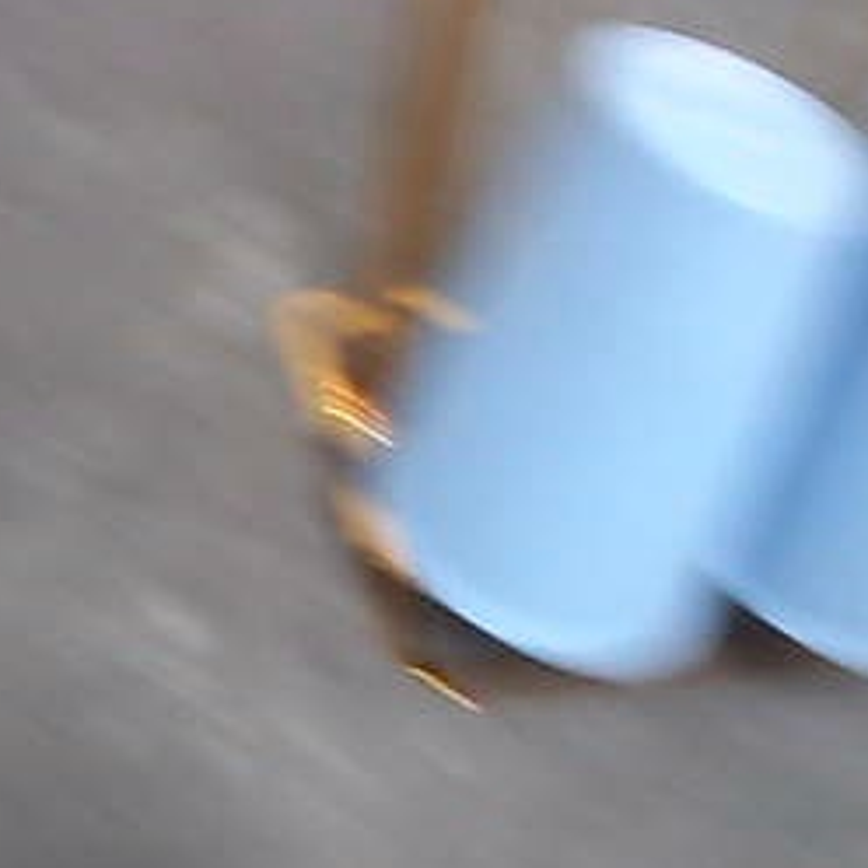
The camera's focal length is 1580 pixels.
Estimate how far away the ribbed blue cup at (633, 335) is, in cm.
31.5
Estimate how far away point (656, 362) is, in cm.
29.8
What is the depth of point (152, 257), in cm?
45.5
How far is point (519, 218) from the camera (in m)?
0.31
